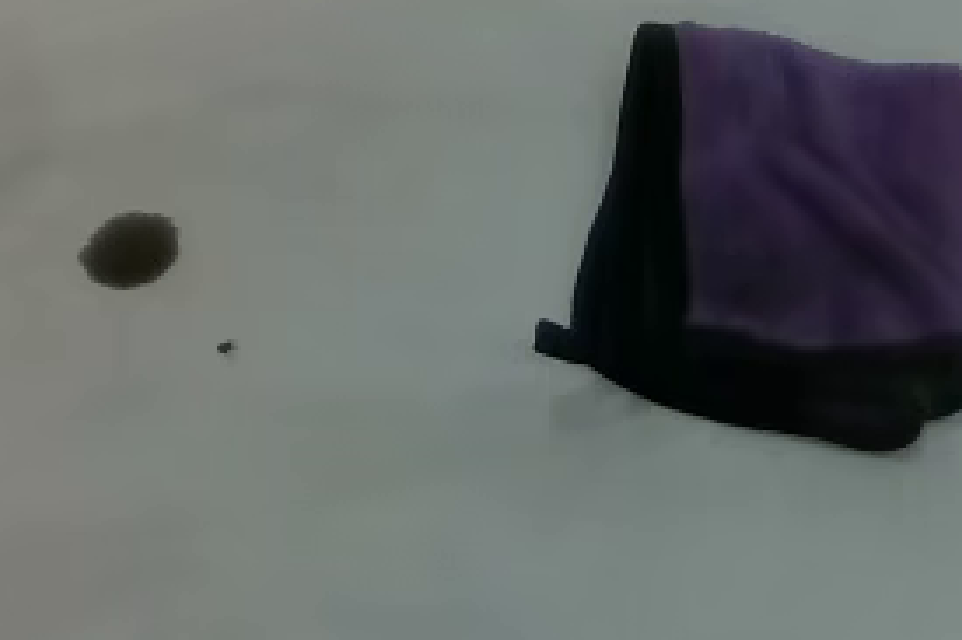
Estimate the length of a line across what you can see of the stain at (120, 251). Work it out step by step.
True span ≈ 2.6 cm
Edge pixels: (82, 251), (176, 251)
Span in pixels = 176 - 82 = 94 px
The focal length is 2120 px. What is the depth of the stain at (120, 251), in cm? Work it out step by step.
Depth = focal length · true span / span in pixels = 2120 · 2.6 / 94 = 58.6 cm
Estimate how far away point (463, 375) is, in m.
0.575
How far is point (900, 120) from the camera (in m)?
0.608
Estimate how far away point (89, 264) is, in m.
0.594
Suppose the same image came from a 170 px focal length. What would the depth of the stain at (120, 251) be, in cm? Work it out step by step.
Depth = focal length · true span / span in pixels = 170 · 2.6 / 94 = 4.7 cm
